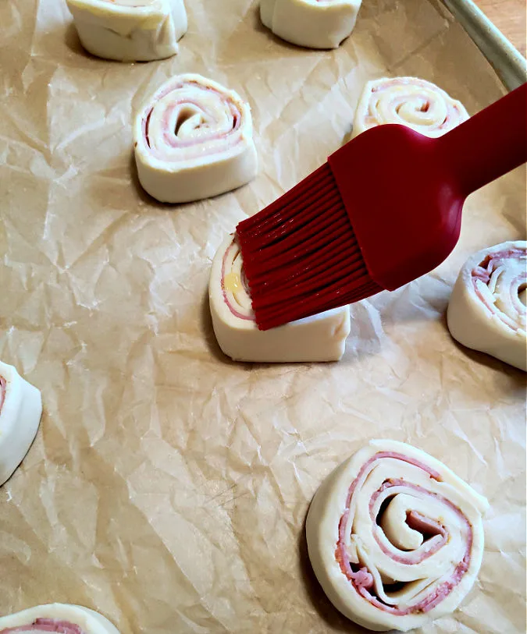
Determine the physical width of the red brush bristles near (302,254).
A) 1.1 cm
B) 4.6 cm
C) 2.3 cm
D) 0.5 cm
B
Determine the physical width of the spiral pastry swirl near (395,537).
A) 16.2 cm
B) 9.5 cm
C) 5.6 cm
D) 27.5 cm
C
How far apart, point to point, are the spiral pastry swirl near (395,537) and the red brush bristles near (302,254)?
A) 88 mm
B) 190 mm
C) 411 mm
A
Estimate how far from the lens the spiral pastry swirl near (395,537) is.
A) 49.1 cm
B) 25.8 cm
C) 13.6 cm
B
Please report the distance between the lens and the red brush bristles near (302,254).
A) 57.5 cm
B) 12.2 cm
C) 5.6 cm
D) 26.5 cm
D
